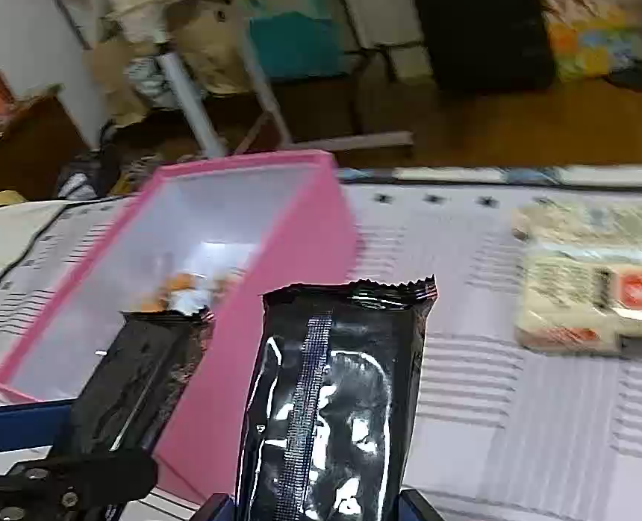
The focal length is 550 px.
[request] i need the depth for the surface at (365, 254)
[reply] 50.6 cm.
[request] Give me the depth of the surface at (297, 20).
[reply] 147.7 cm.
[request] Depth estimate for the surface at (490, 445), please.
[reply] 32.4 cm.
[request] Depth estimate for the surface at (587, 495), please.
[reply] 27.7 cm.
